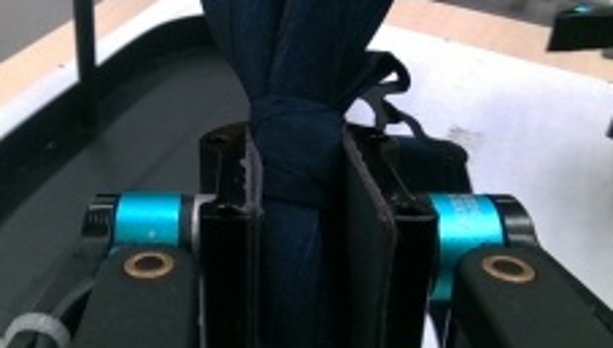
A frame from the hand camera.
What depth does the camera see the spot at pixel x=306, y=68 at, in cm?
Its depth is about 9.8cm.
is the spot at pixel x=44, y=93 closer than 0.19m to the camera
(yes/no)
No.
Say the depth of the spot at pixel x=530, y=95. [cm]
About 45.8cm.
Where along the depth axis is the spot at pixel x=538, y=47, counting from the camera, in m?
About 0.553m from the camera.
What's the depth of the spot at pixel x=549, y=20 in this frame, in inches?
76.9in.
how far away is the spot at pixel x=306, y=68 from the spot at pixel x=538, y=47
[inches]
I get 20.1in.
